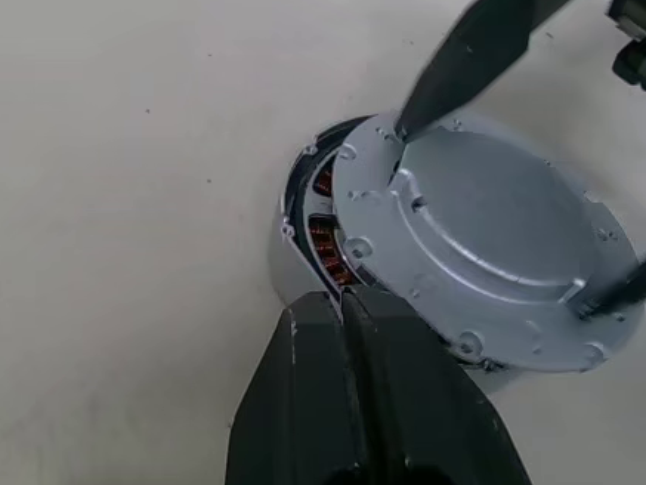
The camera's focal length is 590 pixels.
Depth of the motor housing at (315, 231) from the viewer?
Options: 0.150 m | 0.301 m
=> 0.150 m
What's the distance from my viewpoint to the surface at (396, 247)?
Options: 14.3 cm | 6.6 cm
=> 14.3 cm
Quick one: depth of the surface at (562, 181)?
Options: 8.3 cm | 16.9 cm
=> 16.9 cm
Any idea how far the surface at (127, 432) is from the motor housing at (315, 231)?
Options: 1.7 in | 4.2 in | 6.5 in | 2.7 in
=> 2.7 in
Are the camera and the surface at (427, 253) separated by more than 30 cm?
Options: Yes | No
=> No
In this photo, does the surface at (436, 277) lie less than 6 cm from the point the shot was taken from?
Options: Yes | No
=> No
